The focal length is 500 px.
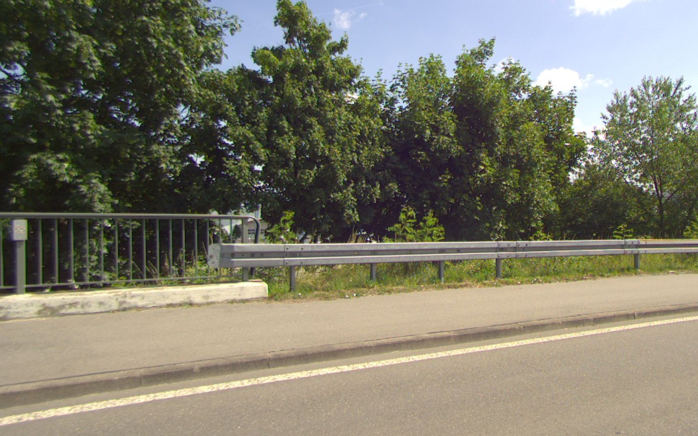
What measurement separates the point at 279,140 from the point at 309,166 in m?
0.79

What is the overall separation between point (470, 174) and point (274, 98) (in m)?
4.67

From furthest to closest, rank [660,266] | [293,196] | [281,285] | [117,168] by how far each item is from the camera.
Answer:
[660,266]
[293,196]
[117,168]
[281,285]

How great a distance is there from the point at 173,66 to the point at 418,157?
5233 millimetres

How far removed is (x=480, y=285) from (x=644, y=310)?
2538 mm

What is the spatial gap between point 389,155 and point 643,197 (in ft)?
39.6

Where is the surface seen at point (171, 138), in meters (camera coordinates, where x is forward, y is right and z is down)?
(12.18, -4.10, -1.80)

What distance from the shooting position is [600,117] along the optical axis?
56.7 feet

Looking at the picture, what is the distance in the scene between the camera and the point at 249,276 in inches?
288

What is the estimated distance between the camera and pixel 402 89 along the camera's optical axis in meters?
12.2

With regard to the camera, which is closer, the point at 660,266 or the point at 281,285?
the point at 281,285

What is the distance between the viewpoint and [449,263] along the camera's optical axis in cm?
949

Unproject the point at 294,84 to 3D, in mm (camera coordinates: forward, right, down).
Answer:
(9320, -987, -2361)

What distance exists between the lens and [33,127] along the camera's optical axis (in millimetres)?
9942

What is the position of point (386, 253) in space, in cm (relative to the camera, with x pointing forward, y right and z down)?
(800, 60, 54)

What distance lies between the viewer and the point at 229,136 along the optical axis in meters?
9.07

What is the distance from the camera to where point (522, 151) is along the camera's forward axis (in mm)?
11615

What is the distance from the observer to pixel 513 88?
11.9 metres

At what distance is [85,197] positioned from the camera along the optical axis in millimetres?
8187

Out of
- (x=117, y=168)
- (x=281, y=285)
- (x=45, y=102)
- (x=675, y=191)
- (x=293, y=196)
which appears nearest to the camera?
(x=281, y=285)

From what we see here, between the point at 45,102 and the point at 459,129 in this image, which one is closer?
the point at 45,102

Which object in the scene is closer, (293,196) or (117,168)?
(117,168)

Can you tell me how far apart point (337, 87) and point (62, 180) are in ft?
16.7
